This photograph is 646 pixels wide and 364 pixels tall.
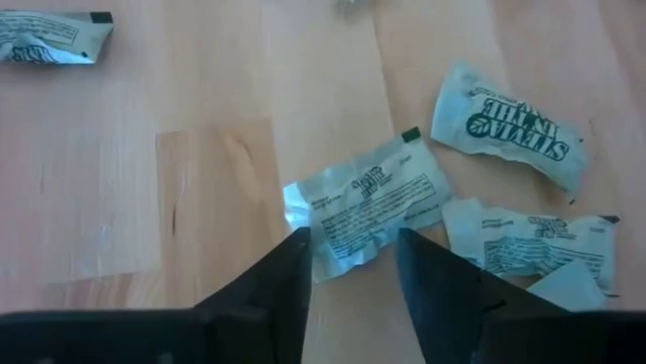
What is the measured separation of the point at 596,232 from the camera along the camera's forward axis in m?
0.101

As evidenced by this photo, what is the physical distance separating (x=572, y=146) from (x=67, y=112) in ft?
0.588

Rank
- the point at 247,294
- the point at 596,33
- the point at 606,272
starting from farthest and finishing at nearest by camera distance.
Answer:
the point at 596,33, the point at 606,272, the point at 247,294

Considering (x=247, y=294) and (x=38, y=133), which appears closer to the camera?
(x=247, y=294)

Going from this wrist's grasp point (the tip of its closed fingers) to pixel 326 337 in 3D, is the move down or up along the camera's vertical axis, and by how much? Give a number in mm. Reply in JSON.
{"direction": "down", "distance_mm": 30}

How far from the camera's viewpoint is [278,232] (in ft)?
0.368

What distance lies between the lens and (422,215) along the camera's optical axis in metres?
0.110

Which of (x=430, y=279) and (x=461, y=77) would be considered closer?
(x=430, y=279)

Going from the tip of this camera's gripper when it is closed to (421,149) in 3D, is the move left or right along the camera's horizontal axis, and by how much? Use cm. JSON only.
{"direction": "right", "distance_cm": 2.3}

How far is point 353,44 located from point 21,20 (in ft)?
0.380

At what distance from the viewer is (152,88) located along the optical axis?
0.122m

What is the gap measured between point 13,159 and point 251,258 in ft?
0.310

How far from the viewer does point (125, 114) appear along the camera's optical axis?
120mm

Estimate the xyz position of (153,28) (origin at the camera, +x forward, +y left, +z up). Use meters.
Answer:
(0.126, 0.067, 0.061)

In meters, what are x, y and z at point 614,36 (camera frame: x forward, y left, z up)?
(0.125, -0.111, 0.057)

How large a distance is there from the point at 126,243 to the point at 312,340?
2.80 inches

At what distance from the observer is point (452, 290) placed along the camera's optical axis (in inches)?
2.72

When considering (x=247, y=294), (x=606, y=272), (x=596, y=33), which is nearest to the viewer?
(x=247, y=294)

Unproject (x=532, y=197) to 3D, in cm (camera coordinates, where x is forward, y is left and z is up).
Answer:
(11.3, -7.2, -0.4)

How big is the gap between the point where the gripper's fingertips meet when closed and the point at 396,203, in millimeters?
19

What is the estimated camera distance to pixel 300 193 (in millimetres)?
109

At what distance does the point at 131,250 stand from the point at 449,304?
10.2cm

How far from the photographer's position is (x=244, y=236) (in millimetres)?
112

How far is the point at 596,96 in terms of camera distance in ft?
0.395

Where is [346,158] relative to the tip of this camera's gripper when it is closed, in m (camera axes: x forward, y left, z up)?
(0.007, 0.003, 0.029)

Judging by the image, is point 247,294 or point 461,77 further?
point 461,77

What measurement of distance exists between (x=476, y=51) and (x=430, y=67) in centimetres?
1.9
